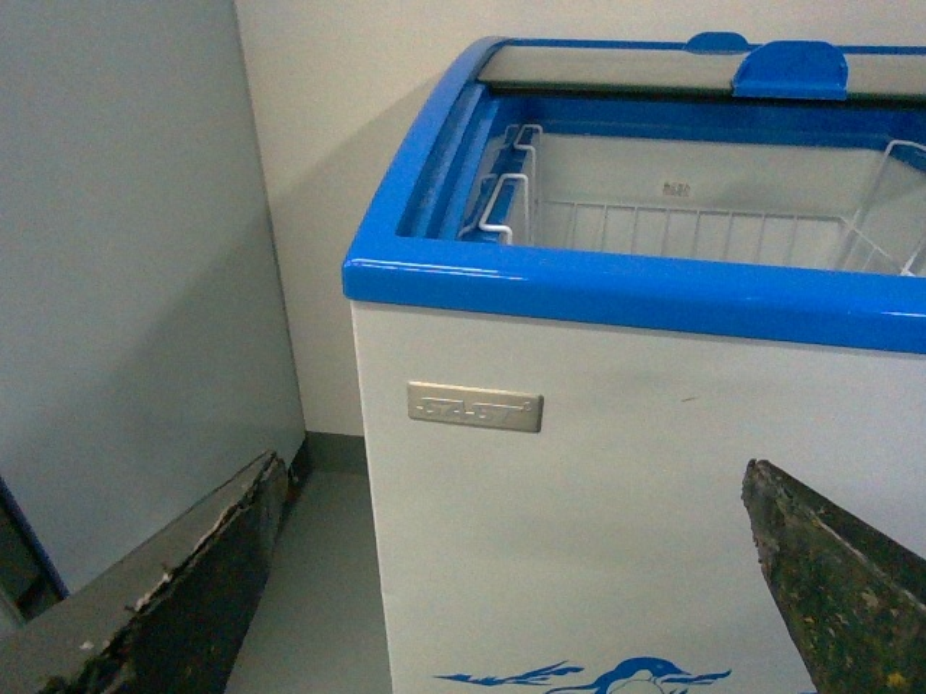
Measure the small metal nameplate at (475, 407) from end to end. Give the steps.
Actual size ≈ 7.3 cm
Edges: (408, 400), (542, 414)
Size in pixels = √((542 − 408)² + (414 − 400)²) = 135 px
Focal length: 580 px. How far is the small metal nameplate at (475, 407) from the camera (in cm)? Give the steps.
Depth = focal length × actual size / size in pixels = 580 × 7.3 / 135 = 31.4 cm
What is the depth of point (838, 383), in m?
0.268
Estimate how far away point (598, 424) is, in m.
0.303
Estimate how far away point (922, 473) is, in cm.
28.6
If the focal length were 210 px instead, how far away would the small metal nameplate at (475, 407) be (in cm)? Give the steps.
Depth = focal length × actual size / size in pixels = 210 × 7.3 / 135 = 11.4 cm
